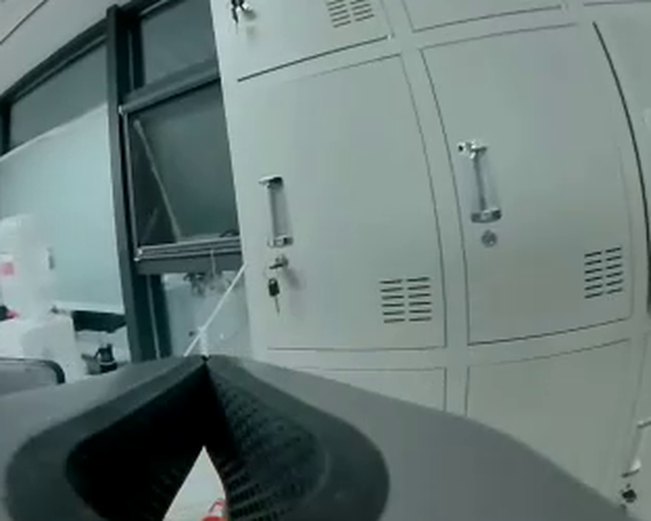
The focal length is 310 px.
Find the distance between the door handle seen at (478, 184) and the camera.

roughly 44 cm

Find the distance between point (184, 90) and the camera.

roughly 123 cm

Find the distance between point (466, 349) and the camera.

roughly 47 cm

